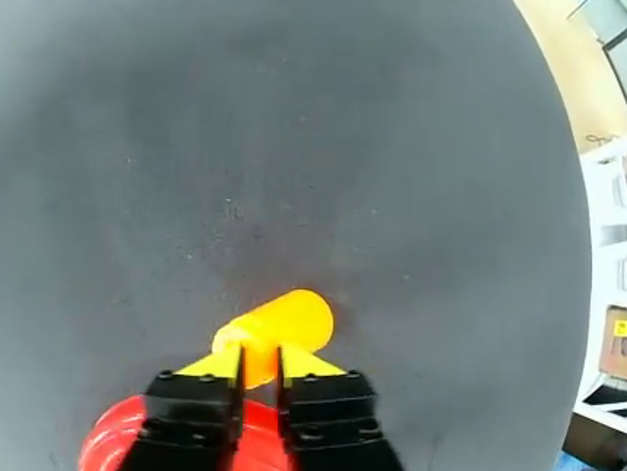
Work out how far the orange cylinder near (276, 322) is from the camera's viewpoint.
The orange cylinder near (276, 322) sits about 12.6 cm away.
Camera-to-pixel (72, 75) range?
Close to 14.5 cm.
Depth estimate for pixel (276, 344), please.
Pixel (276, 344) sits about 11.8 cm away.
